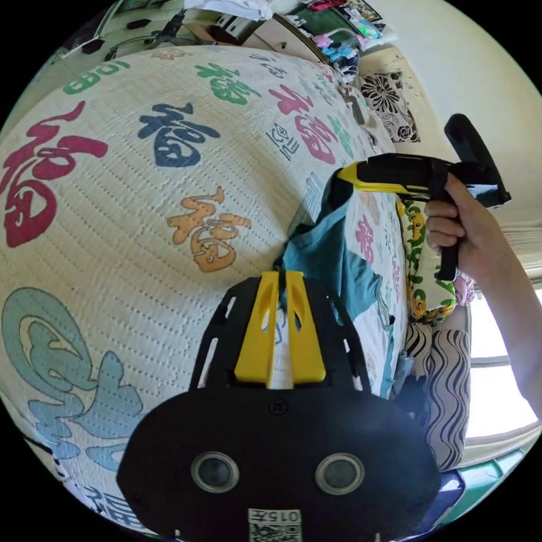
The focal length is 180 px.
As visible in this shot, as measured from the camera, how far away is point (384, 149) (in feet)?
2.722

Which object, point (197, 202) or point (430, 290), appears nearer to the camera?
point (197, 202)

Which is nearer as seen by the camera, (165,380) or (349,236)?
(165,380)

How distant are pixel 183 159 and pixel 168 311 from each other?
0.134 m

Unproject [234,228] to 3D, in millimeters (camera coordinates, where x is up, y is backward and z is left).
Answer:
(41, -164, 36)

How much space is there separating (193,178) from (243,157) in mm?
73

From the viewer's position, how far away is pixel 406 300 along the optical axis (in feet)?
3.187

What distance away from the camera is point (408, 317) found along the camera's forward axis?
1.070 metres

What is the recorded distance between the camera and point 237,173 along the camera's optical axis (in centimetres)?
17.2

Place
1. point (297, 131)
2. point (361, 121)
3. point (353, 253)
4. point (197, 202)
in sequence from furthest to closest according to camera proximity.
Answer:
1. point (361, 121)
2. point (353, 253)
3. point (297, 131)
4. point (197, 202)

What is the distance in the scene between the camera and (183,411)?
43mm

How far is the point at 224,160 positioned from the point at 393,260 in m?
0.764

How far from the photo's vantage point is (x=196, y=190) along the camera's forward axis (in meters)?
0.142

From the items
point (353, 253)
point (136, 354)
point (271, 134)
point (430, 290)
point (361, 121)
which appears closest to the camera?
point (136, 354)

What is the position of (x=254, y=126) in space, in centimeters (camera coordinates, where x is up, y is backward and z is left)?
(20.0, -19.5, 2.6)

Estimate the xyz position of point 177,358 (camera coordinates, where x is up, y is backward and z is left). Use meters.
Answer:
(-0.071, -0.122, 0.077)

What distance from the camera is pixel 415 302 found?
0.960m

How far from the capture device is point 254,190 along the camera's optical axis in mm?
185

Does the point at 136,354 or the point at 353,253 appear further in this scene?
the point at 353,253

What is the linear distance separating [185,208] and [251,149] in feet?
0.397

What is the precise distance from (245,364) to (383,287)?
1.844 feet

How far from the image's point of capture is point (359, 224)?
0.401 meters

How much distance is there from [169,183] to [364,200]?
0.521 meters
